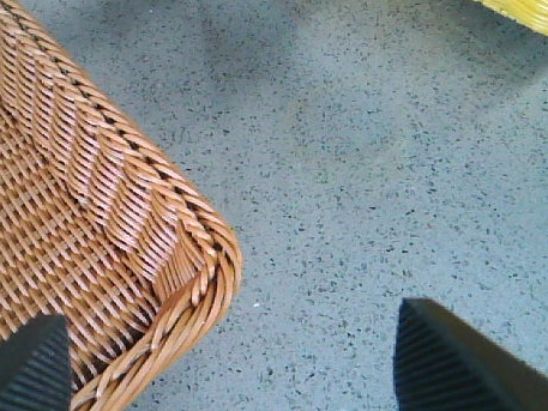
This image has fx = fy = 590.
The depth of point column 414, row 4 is 40.3 centimetres.
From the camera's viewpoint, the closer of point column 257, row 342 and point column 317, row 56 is point column 257, row 342.
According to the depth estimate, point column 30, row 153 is 34.0 centimetres from the camera.
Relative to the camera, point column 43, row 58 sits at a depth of 30.1 centimetres.
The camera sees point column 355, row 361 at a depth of 28.1 centimetres.
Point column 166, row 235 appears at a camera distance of 27.0 centimetres.
